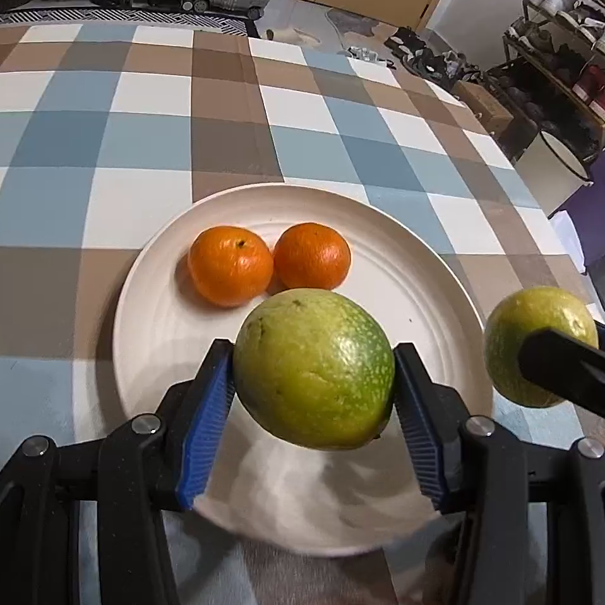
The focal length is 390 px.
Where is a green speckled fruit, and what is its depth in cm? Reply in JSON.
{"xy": [311, 360], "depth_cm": 10.0}
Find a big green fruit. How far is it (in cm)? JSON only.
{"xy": [532, 308], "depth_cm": 11.9}
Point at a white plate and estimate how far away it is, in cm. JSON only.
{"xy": [300, 499], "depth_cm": 15.9}
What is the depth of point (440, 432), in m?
0.076
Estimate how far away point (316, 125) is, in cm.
35.5
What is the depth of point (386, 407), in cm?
10.4
